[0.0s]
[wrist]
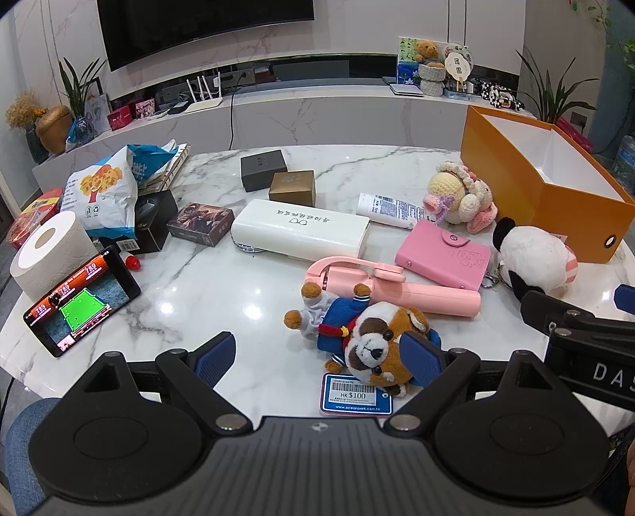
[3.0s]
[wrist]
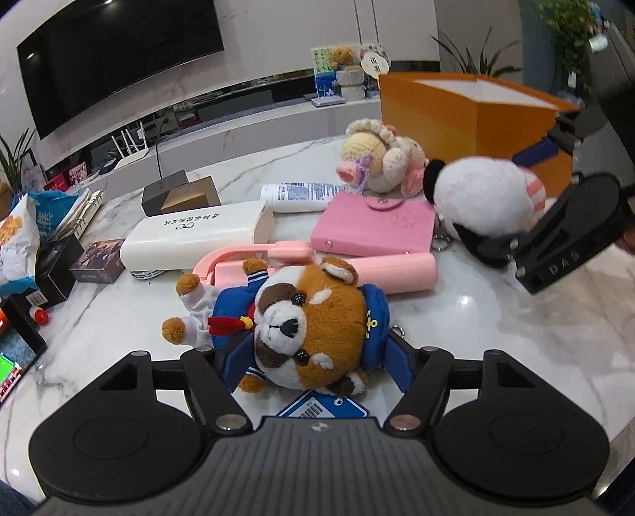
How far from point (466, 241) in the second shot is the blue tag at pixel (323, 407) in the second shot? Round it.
That's roughly 7 inches.
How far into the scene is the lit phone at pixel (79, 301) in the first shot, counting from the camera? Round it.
11 inches.
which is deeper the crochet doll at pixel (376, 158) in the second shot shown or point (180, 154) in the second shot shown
I'd go with point (180, 154) in the second shot shown.
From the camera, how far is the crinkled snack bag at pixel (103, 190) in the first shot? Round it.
That's 13 inches.
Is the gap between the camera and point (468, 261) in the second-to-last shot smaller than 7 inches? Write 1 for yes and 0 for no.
0
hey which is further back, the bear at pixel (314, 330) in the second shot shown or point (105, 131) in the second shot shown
Point (105, 131) in the second shot shown is the more distant one.
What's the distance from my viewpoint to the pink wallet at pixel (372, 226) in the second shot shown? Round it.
10 inches or so.
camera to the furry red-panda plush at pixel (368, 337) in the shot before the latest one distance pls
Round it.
Close to 8 inches.
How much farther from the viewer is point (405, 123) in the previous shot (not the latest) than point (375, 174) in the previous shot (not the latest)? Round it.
31 inches, approximately.
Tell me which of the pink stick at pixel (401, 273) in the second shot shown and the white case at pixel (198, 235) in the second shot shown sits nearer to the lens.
The pink stick is closer.
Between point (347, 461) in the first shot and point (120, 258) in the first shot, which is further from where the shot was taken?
That's point (120, 258) in the first shot.
